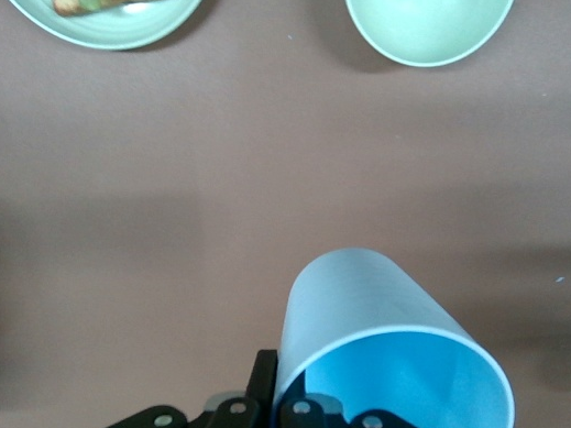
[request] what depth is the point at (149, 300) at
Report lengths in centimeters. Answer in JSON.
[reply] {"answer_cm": 47.0}
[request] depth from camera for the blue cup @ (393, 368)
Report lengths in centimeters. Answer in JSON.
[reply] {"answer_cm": 19.7}
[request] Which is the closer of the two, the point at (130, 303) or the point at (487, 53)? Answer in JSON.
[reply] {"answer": "point at (487, 53)"}
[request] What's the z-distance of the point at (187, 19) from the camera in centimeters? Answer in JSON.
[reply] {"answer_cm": 38.7}
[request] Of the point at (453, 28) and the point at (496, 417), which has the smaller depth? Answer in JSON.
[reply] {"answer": "point at (496, 417)"}
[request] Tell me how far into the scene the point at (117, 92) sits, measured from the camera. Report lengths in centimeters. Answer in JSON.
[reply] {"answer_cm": 40.7}
